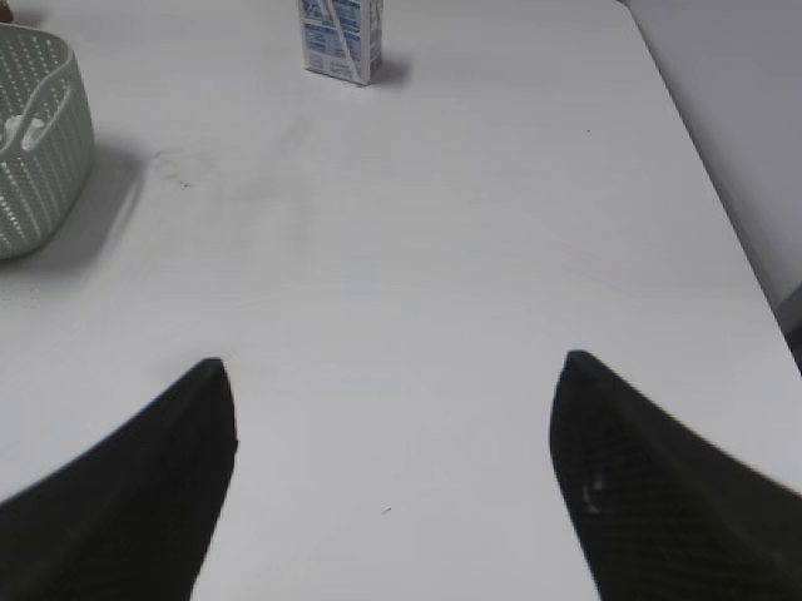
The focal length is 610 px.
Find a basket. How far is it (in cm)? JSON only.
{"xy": [34, 149], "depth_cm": 38.7}
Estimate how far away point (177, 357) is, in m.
0.37
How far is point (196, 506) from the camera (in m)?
0.10
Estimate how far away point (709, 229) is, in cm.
44.3
